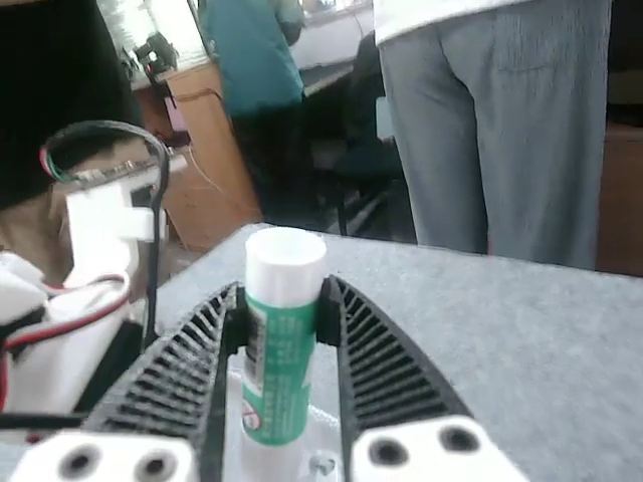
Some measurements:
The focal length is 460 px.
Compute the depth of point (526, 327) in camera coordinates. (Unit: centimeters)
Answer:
44.0 centimeters
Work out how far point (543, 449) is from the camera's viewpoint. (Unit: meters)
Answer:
0.328 meters
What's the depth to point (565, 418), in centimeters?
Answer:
34.5 centimeters
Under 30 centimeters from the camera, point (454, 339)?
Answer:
nope
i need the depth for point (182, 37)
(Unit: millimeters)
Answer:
2182 millimeters
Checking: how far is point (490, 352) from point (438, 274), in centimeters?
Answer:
14.4 centimeters
